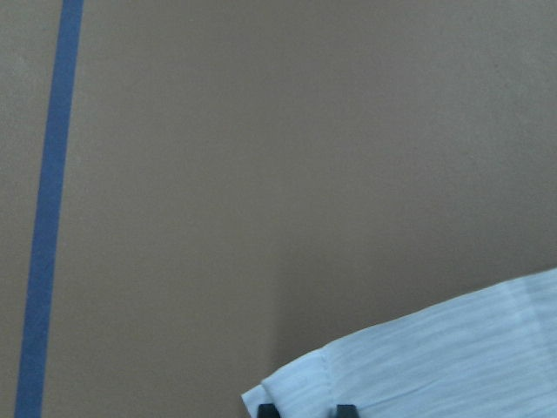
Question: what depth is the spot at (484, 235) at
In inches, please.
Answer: 7.0 inches.

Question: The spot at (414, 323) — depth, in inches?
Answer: 6.5 inches.

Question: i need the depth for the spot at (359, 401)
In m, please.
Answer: 0.159 meters.

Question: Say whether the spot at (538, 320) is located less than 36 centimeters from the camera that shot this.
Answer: Yep.

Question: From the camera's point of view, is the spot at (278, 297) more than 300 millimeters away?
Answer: Nope.

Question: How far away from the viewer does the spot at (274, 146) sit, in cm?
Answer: 18.5 centimeters.

